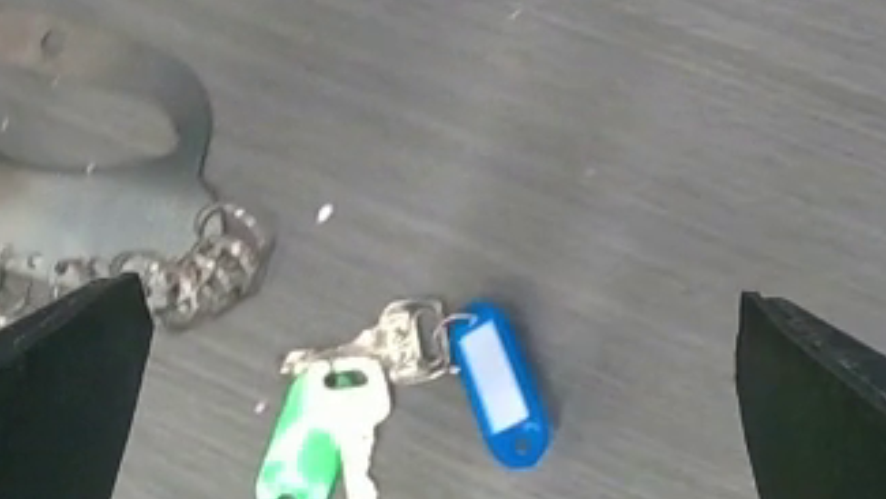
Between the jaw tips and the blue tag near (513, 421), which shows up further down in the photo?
the blue tag near (513, 421)
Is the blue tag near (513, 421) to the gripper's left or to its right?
right
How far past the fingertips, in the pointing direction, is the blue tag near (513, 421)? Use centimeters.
5.9
